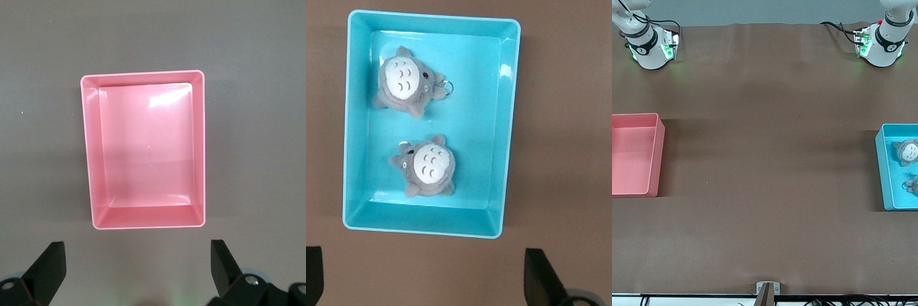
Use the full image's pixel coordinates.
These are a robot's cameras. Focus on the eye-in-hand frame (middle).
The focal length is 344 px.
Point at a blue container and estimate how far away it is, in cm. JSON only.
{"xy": [507, 118], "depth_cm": 51.0}
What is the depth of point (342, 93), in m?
0.589
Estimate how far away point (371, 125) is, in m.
0.597
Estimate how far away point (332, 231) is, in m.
0.624
